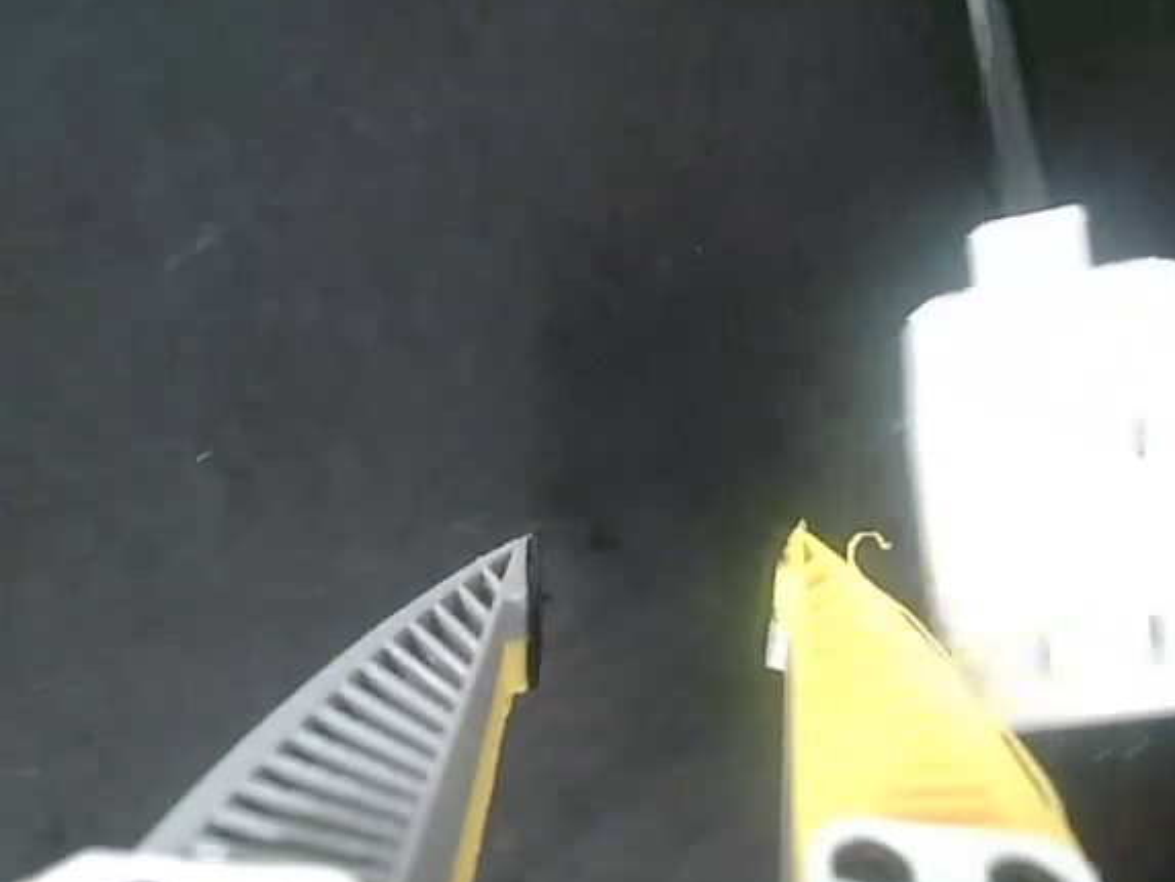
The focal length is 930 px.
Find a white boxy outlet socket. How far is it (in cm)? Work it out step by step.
Location: (1069, 419)
Opposite edges: (1042, 214), (1099, 720)
Size in the image = √((1099 - 1042)² + (720 - 214)²) = 509 px
Actual size ≈ 5.2 cm
Depth = focal length · actual size / size in the image = 930 · 5.2 / 509 = 9.5 cm
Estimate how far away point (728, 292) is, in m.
0.120
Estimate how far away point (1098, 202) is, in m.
0.113
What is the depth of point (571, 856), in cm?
14.3
